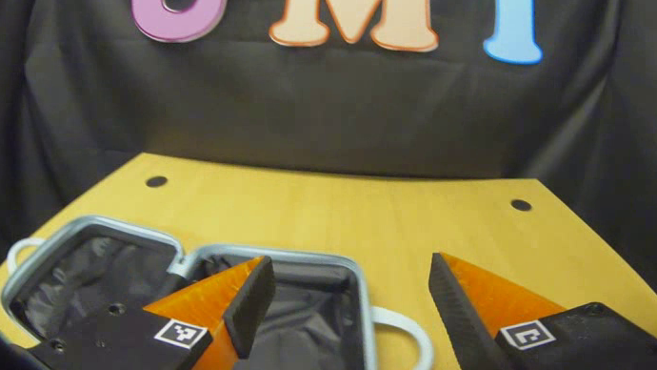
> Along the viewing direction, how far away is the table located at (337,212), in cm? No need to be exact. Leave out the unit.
57
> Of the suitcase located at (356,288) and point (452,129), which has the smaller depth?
suitcase located at (356,288)
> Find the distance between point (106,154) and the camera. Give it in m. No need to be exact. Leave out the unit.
0.70
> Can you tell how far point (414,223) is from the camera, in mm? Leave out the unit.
544
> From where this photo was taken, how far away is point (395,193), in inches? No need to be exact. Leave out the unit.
25
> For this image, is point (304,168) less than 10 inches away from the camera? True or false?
false
